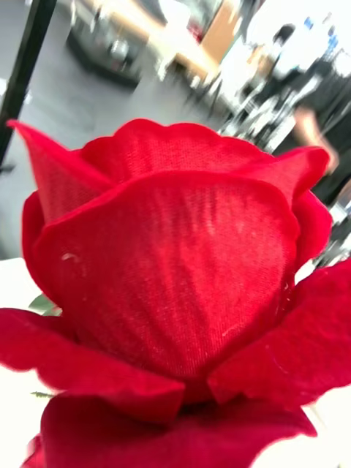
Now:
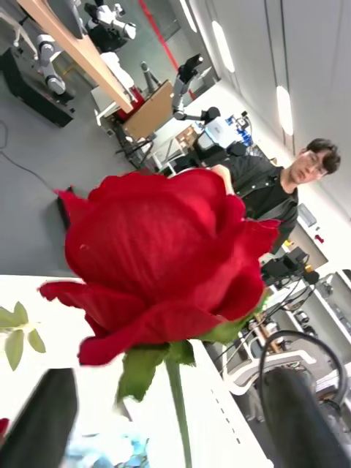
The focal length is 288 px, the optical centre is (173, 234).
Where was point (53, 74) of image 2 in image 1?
[112, 42]
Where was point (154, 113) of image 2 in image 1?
[215, 47]
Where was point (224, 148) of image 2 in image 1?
[306, 70]
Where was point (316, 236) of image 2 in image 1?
out of view
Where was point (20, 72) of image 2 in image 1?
[86, 51]
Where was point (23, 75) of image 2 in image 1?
[89, 53]
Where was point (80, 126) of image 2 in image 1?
[146, 87]
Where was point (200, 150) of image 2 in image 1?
[278, 80]
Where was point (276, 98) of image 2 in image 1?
out of view
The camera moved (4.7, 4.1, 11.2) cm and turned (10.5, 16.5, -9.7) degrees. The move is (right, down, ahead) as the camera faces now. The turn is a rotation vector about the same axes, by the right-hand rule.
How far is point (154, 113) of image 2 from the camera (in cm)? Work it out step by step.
Match in image 1: (215, 47)
Lens distortion: small
Corrected for the turn = (215, 47) rotated by (-10.5, -16.5, 9.7) degrees = (155, 118)
Parallax in y = 118 - 113 = 5 px, too small to triangulate
Depth ≈ 618.6 cm
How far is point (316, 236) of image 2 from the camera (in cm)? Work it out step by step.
Match in image 1: out of view, so can't triangulate
Depth ≈ 444.2 cm
